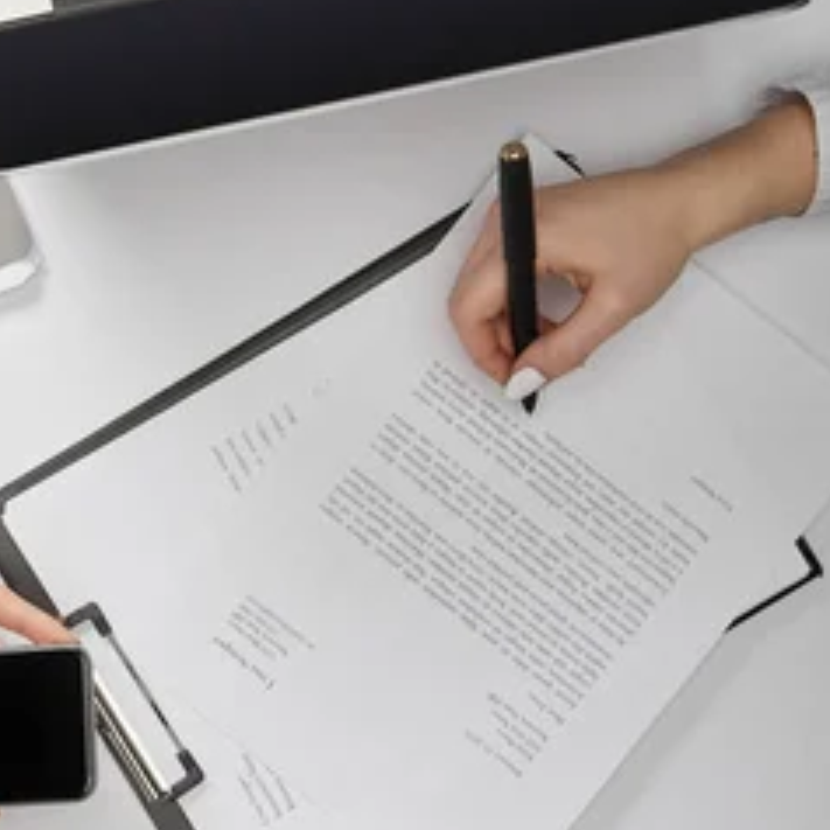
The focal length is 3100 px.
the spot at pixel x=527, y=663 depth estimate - 1.46 metres
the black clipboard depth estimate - 1.46 metres
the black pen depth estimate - 1.40 metres
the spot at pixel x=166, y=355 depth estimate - 1.47 metres
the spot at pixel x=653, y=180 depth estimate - 1.44 metres
